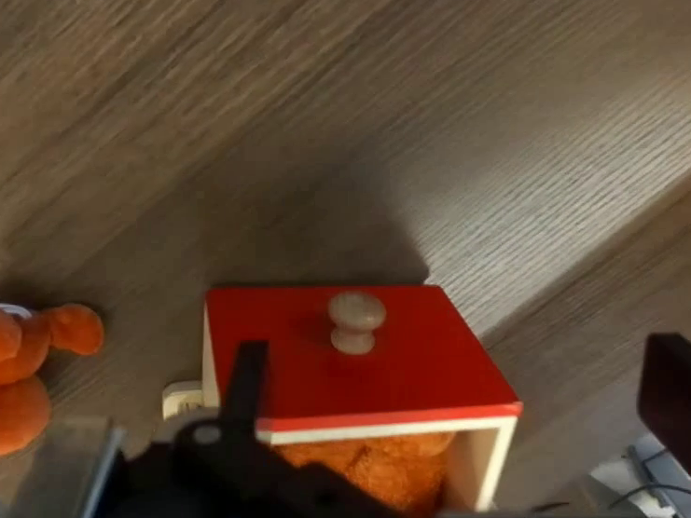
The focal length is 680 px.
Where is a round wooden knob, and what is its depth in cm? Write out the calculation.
Location: (355, 307)
Edges: (357, 292), (357, 354)
Size in pixels = 354 − 292 = 62 px
Real size ≈ 2.7 cm
Depth = focal length × real size / size in pixels = 680 × 2.7 / 62 = 29.6 cm
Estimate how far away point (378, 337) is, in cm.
29.2
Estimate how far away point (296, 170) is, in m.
0.293
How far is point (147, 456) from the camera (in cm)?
11.3
